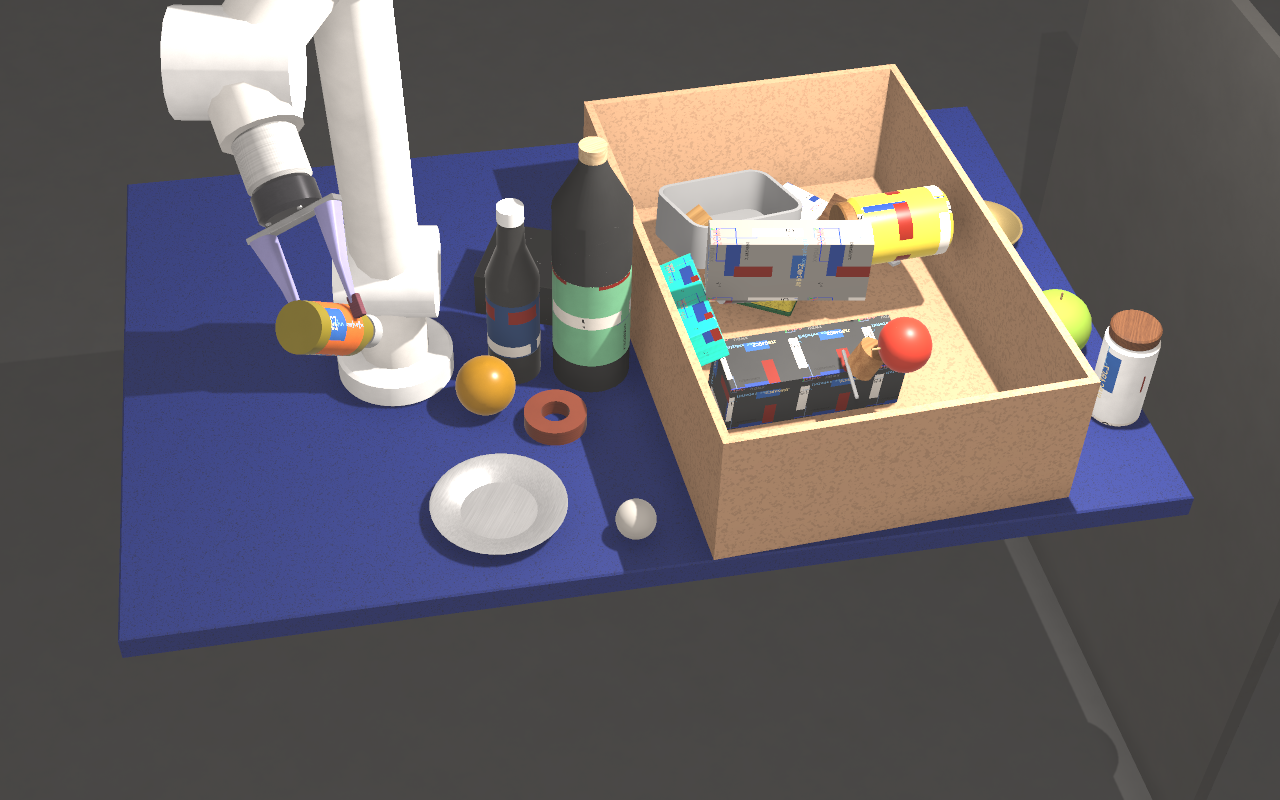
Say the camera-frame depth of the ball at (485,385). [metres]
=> 1.93 metres
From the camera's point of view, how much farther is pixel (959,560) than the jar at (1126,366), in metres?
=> 0.87 metres
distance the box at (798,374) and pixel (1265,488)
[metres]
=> 0.59 metres
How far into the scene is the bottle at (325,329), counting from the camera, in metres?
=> 1.46 metres
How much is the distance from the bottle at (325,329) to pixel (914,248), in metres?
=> 0.81 metres
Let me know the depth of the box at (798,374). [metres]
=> 1.92 metres
